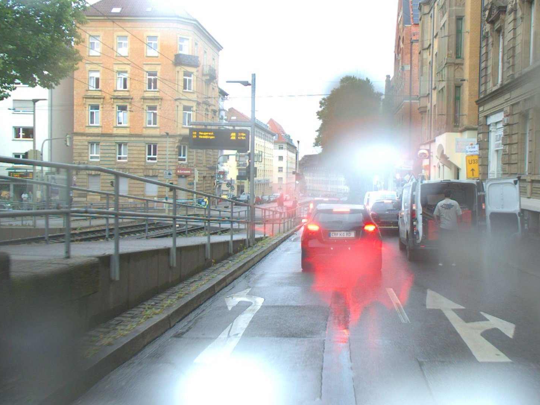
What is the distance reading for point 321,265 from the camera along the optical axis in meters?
12.5

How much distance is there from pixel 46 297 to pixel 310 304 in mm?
4741

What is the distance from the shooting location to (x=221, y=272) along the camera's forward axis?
11610 millimetres

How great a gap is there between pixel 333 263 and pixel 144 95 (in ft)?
185

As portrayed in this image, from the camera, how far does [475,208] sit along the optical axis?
15.3 meters

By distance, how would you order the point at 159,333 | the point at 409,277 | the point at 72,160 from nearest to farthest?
the point at 159,333 < the point at 409,277 < the point at 72,160

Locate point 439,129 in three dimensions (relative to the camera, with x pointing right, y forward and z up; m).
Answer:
(9.78, 34.12, 3.99)

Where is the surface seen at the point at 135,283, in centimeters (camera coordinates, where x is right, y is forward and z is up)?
(-167, 757, -95)

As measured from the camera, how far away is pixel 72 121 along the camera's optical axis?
72.7 meters

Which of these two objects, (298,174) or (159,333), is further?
(298,174)

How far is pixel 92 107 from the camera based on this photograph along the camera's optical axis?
66302 mm

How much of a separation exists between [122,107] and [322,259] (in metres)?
57.1

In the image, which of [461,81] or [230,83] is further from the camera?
[461,81]

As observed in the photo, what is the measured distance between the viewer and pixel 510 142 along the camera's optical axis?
2193 cm

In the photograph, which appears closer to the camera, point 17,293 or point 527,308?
point 17,293

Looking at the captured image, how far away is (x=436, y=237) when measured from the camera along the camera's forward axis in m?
14.6

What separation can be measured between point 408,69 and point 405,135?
7.11 m

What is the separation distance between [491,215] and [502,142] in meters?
10.9

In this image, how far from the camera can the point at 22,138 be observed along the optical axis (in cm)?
6761

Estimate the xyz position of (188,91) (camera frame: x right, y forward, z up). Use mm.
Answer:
(-8745, 65234, 11393)

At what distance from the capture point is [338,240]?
40.9 ft

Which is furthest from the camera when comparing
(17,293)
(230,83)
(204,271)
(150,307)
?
(230,83)

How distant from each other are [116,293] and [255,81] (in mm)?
10710
